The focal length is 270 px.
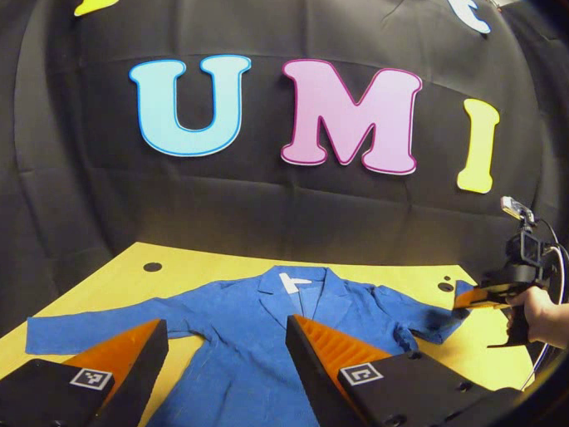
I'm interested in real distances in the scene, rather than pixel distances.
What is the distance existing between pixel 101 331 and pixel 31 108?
843 millimetres

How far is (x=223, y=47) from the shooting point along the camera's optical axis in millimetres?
533

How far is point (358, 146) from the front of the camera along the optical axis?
63.1 centimetres

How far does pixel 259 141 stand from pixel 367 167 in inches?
11.27

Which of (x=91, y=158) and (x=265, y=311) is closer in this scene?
(x=265, y=311)

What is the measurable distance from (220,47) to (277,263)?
0.70 meters

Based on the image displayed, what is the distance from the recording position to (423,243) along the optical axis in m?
0.75

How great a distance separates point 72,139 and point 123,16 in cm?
50.7

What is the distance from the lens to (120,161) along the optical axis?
0.68 meters

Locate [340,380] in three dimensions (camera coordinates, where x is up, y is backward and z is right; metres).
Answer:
(-0.068, -0.079, 0.025)

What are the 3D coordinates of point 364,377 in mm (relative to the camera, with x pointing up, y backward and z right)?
(-65, -76, 33)

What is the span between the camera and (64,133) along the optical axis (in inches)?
24.81

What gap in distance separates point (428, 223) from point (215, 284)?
0.63 metres

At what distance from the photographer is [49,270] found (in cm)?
64.4

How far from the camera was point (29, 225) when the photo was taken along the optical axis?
0.57 metres

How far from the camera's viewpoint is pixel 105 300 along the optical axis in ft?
1.61

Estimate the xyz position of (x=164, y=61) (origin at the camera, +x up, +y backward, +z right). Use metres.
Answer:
(0.468, -0.544, -0.293)

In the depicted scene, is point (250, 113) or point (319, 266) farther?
point (319, 266)

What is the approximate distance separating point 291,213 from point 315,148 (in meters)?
0.21

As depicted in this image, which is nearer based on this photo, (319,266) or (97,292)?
(97,292)

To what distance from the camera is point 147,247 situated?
2.565 feet
